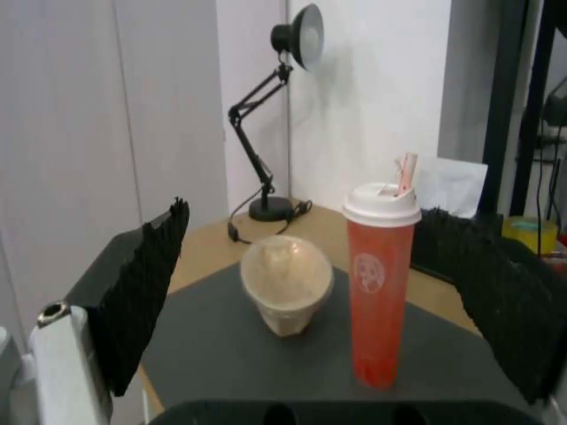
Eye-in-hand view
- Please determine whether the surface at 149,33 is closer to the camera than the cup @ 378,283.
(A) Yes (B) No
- (B)
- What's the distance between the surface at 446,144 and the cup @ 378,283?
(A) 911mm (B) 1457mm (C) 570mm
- (C)
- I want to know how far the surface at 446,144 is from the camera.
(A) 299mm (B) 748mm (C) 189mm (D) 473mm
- (B)
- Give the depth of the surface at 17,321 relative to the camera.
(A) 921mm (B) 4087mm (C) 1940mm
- (A)
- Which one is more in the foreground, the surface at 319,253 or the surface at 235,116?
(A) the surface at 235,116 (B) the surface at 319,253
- (B)
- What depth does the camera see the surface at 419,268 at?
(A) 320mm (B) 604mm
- (B)
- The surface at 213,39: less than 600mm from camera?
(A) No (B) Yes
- (A)
